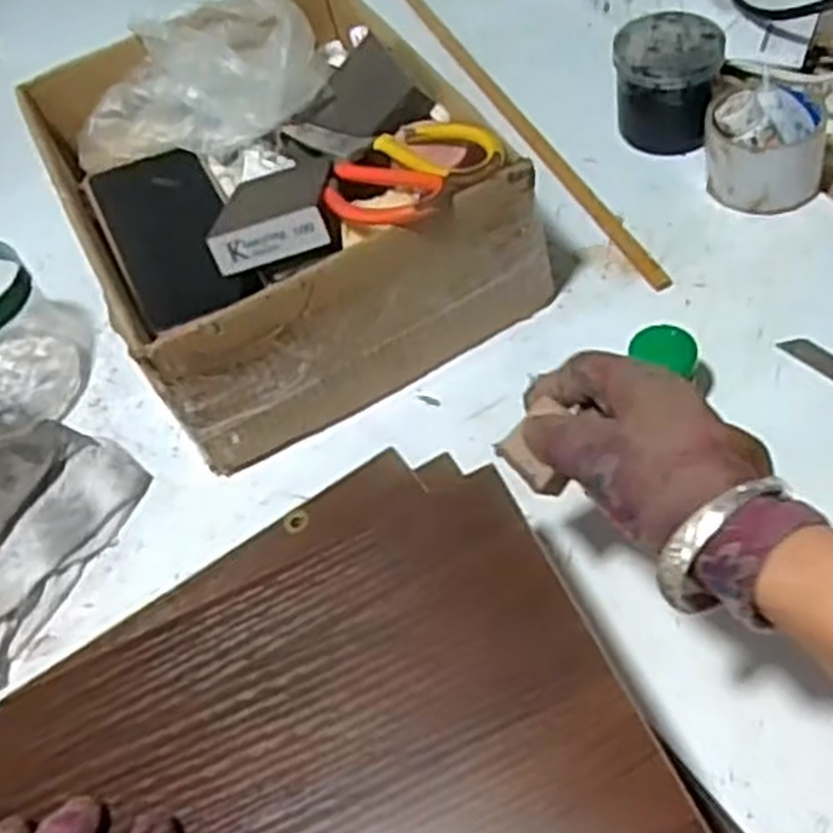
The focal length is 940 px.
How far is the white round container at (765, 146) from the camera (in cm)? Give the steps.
Edges: (765, 80), (765, 215)
Physical size ≈ 9.8 cm
Apparent size = 215 - 80 = 135 px
Depth = focal length * physical size / apparent size = 940 * 9.8 / 135 = 68.2 cm
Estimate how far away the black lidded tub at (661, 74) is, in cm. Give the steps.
Edges: (669, 10), (669, 156)
Physical size ≈ 11.3 cm
Apparent size = 156 - 10 = 146 px
Depth = focal length * physical size / apparent size = 940 * 11.3 / 146 = 72.8 cm
